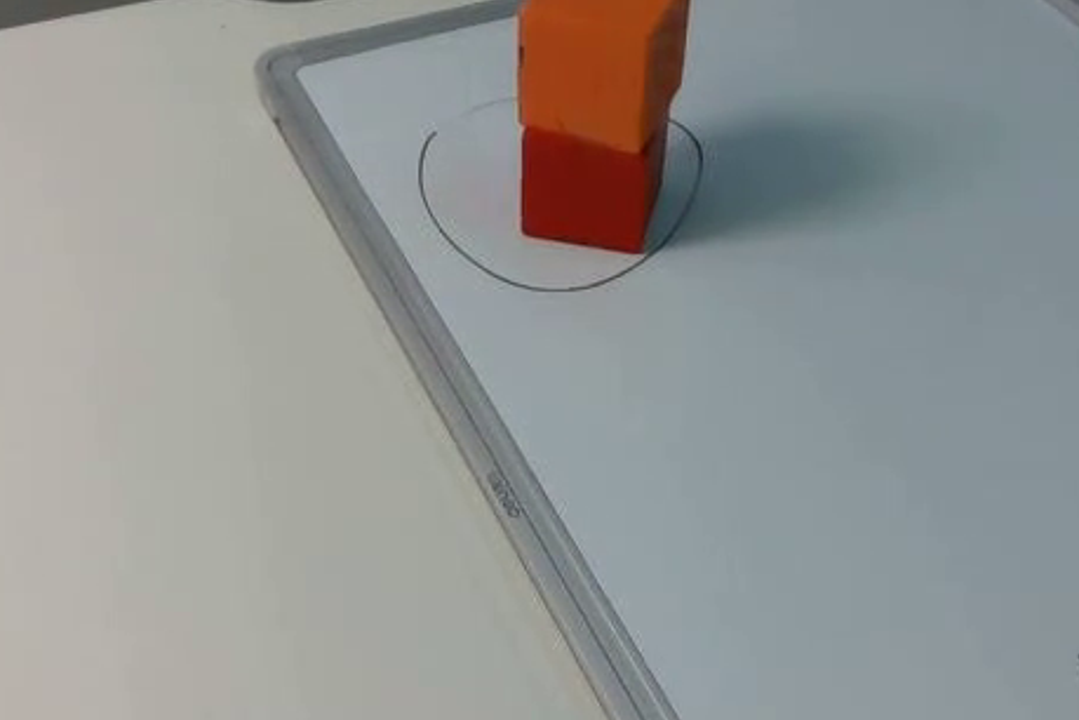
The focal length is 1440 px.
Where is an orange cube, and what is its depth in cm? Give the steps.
Location: (605, 15)
Edge pixels: (521, 33), (682, 64)
Size in pixels = sqrt((682 - 521)**2 + (64 - 33)**2) = 164 px
Actual size ~ 6.4 cm
Depth = focal length * actual size / size in pixels = 1440 * 6.4 / 164 = 56.2 cm
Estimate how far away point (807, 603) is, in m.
0.47
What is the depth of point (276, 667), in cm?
46.3
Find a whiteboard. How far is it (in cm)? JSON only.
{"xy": [887, 457], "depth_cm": 51.7}
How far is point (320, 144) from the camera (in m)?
0.64
